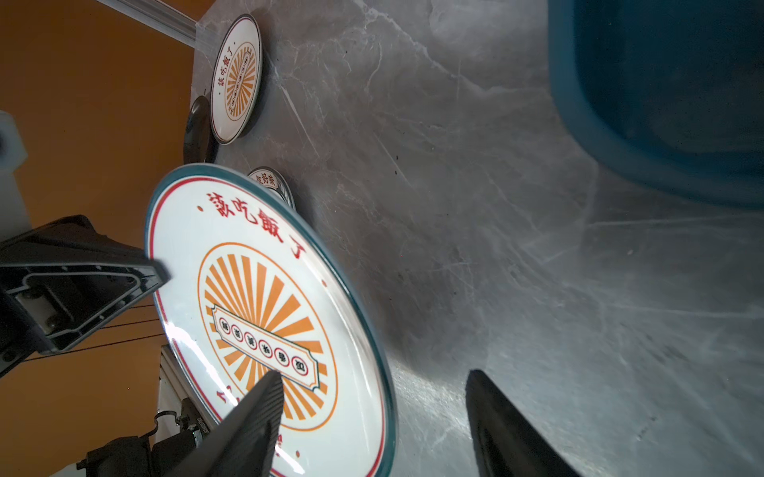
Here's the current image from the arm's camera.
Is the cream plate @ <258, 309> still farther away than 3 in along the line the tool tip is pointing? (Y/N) N
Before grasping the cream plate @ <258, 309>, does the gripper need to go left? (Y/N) Y
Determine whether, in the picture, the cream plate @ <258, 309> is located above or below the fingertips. above
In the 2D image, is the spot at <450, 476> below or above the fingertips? below
